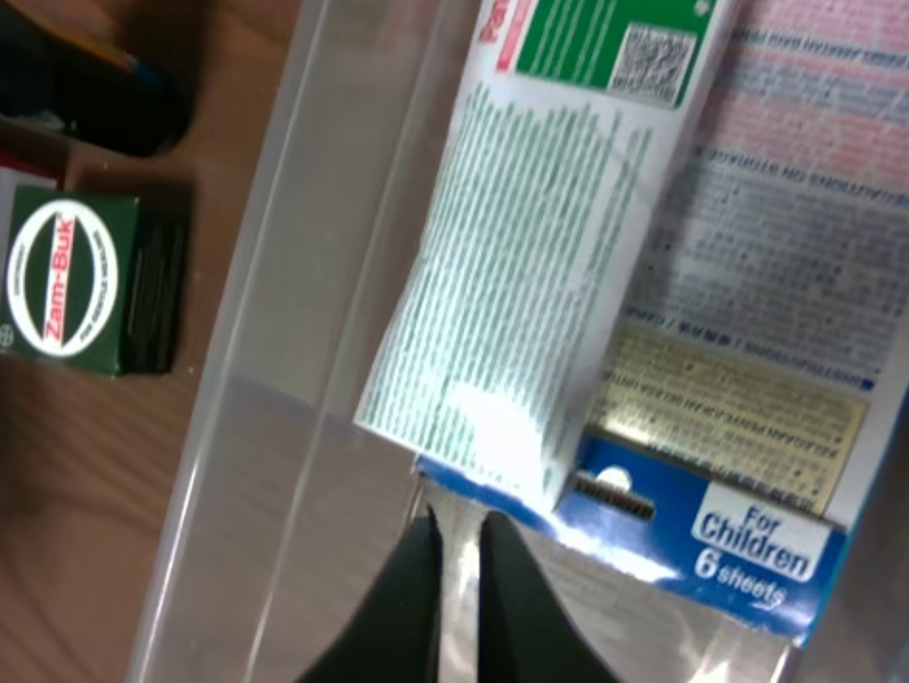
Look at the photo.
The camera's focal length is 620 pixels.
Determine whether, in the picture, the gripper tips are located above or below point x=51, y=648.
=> Above.
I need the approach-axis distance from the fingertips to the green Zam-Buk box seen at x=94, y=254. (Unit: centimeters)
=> Approximately 13.4cm.
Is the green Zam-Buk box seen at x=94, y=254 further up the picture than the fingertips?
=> Yes.
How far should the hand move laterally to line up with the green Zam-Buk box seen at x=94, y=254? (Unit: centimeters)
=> 12.7cm left.
